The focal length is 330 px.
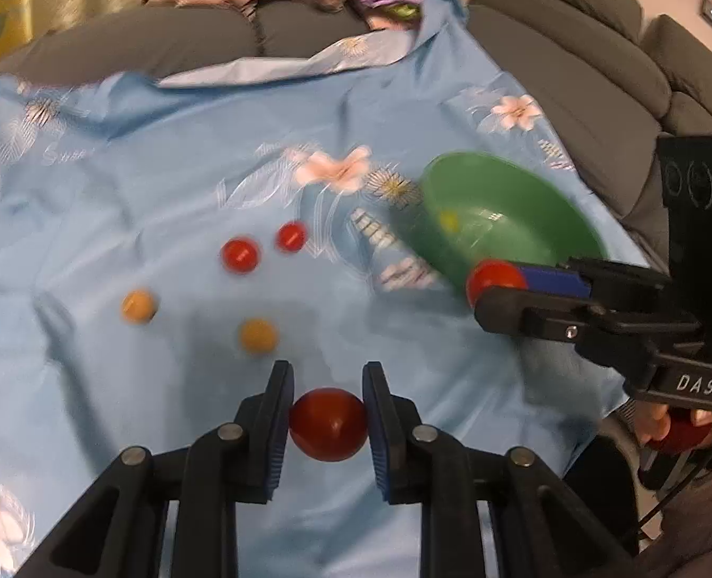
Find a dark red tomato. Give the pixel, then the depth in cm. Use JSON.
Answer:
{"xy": [327, 423], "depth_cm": 9.8}

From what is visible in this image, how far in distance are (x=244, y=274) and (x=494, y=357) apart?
207 mm

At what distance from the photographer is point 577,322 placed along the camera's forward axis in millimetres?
95

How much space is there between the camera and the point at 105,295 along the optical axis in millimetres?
206

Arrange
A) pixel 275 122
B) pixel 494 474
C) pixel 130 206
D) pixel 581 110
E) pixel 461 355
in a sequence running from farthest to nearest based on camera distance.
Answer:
1. pixel 581 110
2. pixel 275 122
3. pixel 130 206
4. pixel 461 355
5. pixel 494 474

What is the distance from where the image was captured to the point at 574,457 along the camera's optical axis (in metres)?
0.205

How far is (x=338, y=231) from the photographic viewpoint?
0.282m

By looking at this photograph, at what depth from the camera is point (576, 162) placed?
605mm

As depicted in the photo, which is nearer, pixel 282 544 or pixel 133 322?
pixel 282 544

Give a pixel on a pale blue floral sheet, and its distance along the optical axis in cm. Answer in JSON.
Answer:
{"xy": [171, 155], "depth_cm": 32.7}

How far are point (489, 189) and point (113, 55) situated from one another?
0.556 meters

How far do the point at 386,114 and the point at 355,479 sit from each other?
20.97 inches

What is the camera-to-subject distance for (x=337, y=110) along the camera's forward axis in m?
0.458

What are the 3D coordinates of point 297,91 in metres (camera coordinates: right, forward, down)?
(-0.098, 0.490, -0.350)

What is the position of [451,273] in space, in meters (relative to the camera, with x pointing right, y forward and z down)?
(0.072, 0.237, -0.012)

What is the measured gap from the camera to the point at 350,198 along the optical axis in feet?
0.930

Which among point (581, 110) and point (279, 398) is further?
point (581, 110)

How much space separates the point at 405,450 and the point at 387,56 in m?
0.693

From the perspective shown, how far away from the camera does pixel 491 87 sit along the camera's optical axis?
0.617 m
